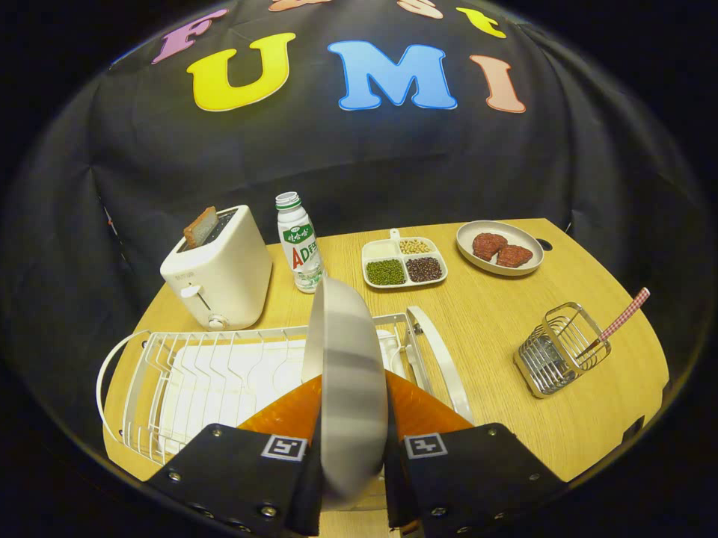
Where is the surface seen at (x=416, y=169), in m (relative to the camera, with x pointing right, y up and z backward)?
(0.163, 0.329, -0.635)

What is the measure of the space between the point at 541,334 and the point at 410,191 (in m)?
0.575

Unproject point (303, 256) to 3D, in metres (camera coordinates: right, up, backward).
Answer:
(-0.090, 0.023, -0.390)

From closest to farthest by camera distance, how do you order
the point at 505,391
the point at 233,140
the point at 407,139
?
1. the point at 505,391
2. the point at 233,140
3. the point at 407,139

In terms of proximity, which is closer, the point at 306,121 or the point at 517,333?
the point at 517,333

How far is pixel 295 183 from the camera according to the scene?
606mm

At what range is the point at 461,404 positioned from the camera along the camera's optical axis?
5.12 inches

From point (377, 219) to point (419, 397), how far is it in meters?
0.656

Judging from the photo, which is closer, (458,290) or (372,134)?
(458,290)

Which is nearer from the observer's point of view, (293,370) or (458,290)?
(293,370)

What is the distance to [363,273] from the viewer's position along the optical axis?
0.454 m

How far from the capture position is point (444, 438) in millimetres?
61

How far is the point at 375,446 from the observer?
0.221ft

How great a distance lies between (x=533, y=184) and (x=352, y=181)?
64.7 centimetres

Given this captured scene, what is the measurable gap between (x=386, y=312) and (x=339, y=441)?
1.074ft

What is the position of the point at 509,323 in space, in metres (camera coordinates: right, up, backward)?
(0.234, -0.095, -0.319)

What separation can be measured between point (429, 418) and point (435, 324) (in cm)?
28.4

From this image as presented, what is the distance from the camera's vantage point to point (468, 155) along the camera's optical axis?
0.620m

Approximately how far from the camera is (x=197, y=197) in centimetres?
55.9

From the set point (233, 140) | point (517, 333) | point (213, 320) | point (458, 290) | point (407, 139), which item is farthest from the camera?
point (407, 139)

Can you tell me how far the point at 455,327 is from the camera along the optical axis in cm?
33.8

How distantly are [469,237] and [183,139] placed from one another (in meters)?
0.798

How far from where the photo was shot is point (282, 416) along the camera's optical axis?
8.3 cm
